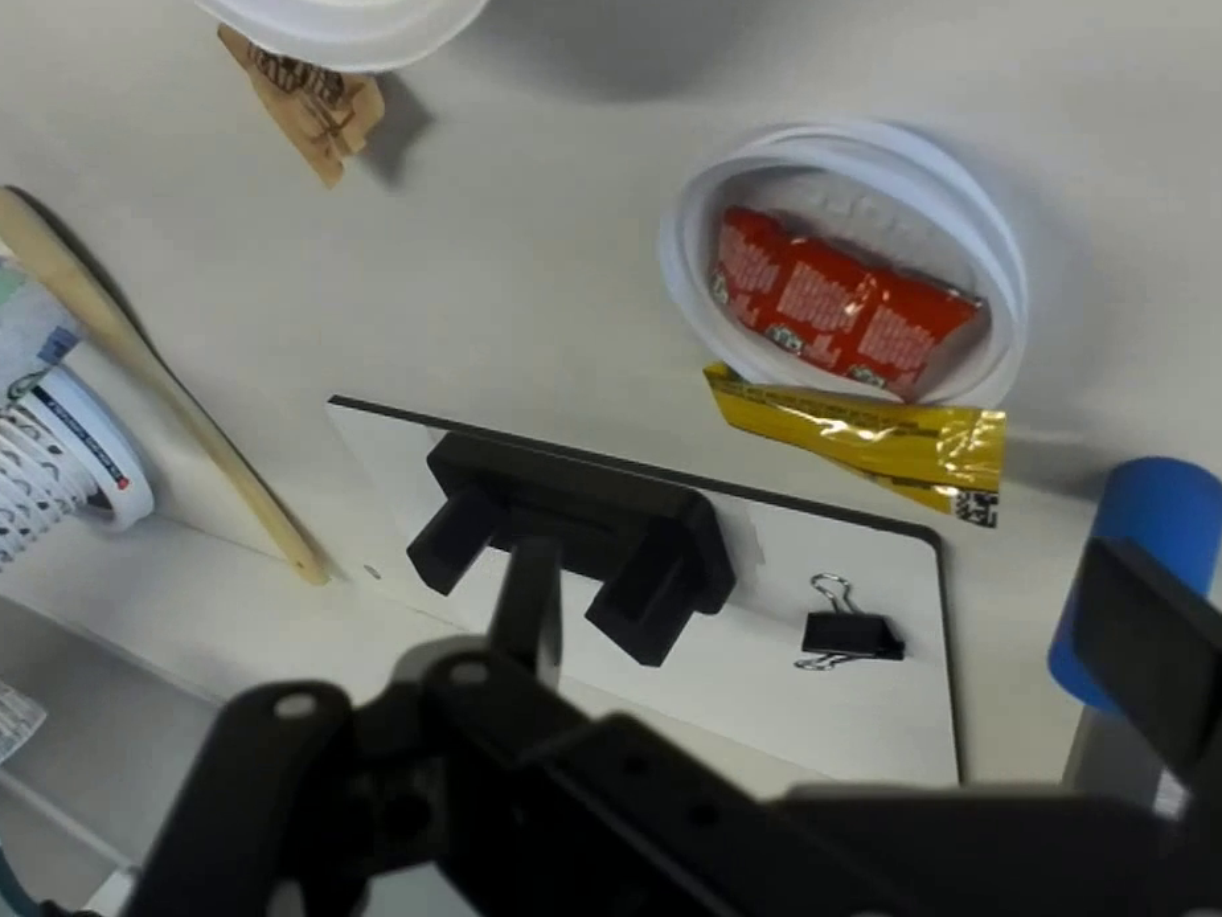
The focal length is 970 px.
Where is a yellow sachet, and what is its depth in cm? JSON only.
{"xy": [890, 441], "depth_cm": 25.9}
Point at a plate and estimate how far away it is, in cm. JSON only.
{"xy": [872, 209], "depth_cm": 22.6}
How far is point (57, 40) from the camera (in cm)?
37.3
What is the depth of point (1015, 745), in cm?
39.1
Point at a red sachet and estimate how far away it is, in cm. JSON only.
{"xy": [837, 303], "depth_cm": 24.3}
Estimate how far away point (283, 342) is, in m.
0.461
